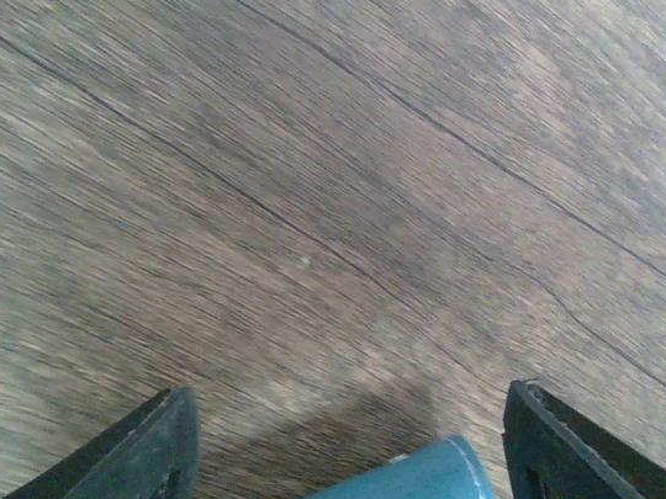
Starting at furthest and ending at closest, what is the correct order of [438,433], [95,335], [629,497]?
[438,433], [95,335], [629,497]

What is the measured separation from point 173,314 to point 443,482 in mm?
67

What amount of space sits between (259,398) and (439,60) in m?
0.093

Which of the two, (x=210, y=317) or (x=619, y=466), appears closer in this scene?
(x=619, y=466)

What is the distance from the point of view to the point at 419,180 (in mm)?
120

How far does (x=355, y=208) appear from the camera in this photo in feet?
0.374

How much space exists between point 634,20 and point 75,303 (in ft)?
0.578

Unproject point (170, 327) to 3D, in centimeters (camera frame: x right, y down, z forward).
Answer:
(-3.3, 1.6, 10.0)

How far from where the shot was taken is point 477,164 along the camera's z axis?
126mm

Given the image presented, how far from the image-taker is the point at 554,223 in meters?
0.135

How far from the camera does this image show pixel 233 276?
10.4cm

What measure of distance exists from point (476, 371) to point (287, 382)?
1.99 inches

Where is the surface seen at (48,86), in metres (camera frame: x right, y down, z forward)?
(-0.054, -0.031, 0.093)

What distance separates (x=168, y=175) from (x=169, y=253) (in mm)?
16

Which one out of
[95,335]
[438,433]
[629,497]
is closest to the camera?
[629,497]

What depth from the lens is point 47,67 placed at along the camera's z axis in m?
0.093

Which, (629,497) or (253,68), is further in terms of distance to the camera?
(253,68)

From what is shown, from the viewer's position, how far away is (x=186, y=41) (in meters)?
0.101

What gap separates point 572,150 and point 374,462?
102mm

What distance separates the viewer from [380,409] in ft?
0.379

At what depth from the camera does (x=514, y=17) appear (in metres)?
0.131

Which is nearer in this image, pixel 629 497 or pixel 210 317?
pixel 629 497

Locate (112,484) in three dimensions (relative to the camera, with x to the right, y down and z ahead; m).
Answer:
(-0.029, 0.031, 0.065)
